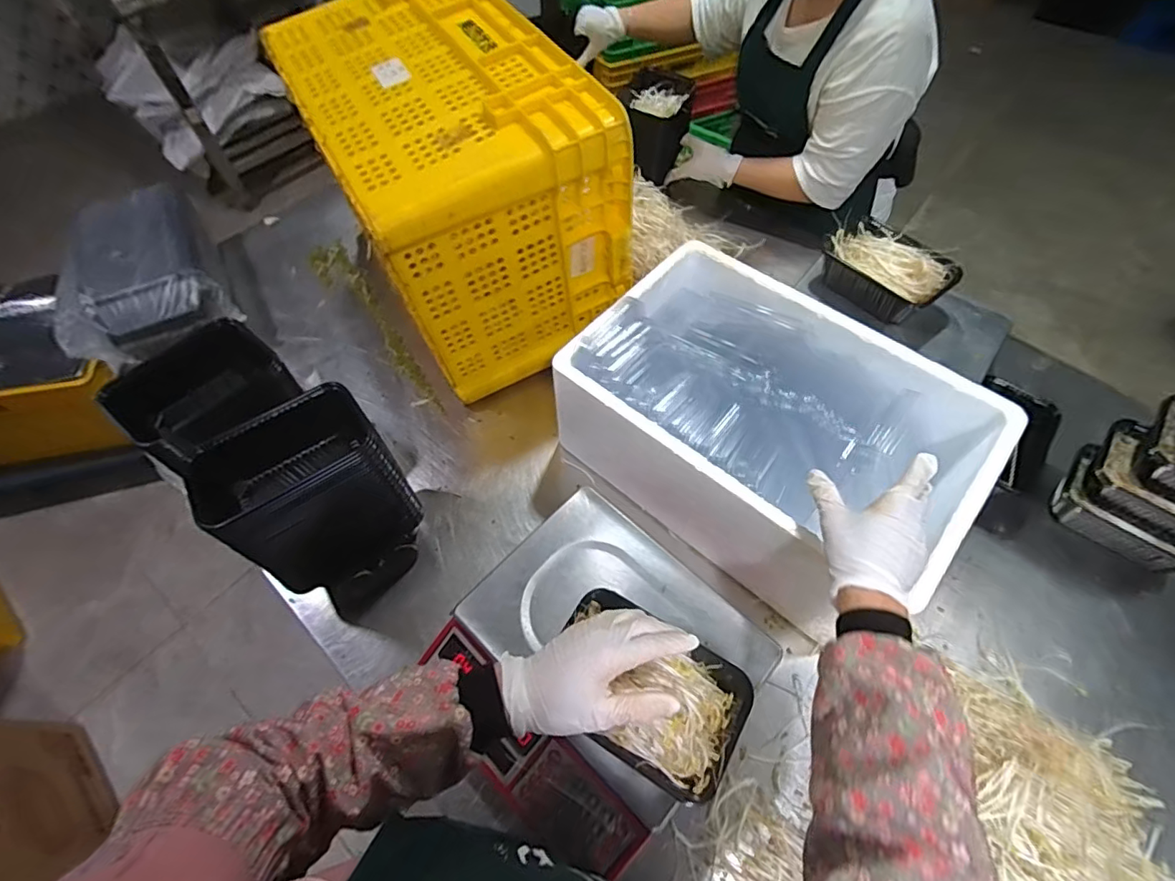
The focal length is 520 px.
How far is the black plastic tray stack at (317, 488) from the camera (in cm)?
64.6
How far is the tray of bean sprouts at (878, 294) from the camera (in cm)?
79.3
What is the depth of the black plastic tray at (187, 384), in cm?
66.9
